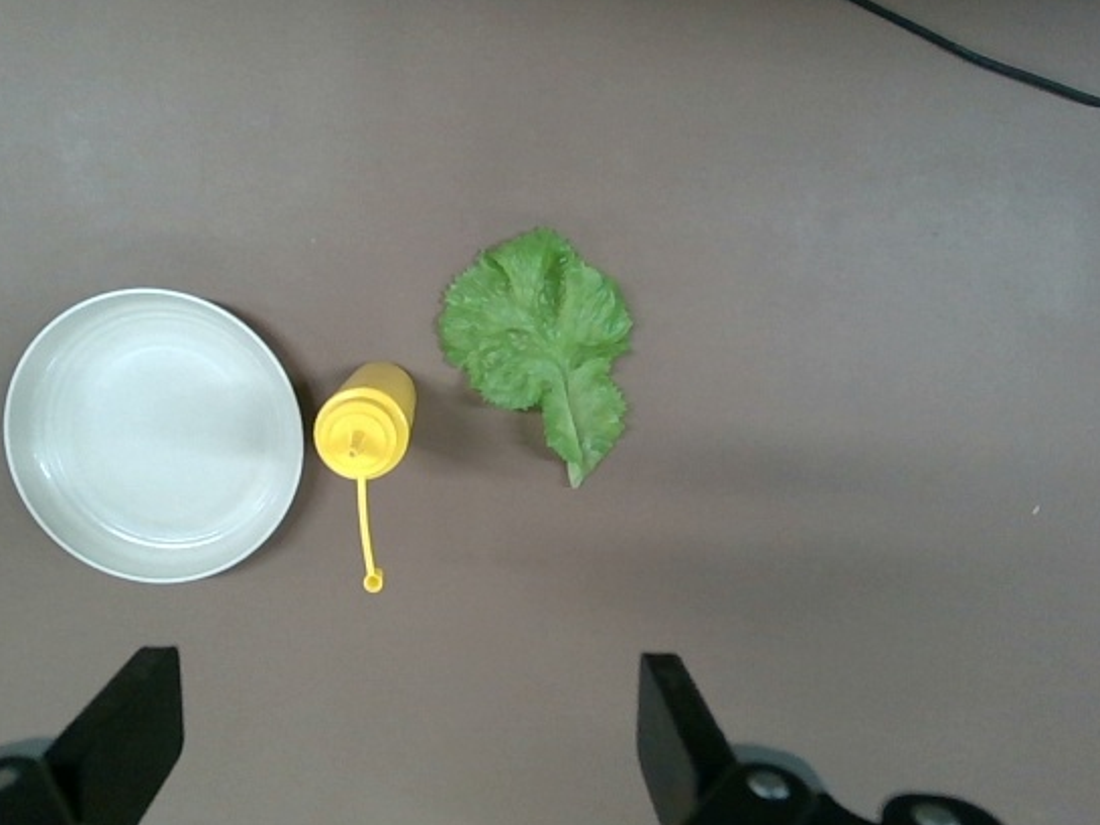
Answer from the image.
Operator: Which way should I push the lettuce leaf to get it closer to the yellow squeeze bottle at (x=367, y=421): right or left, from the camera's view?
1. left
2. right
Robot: 1
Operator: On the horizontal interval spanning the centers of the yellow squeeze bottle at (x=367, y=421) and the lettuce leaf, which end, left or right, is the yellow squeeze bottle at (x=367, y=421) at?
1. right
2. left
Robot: 2
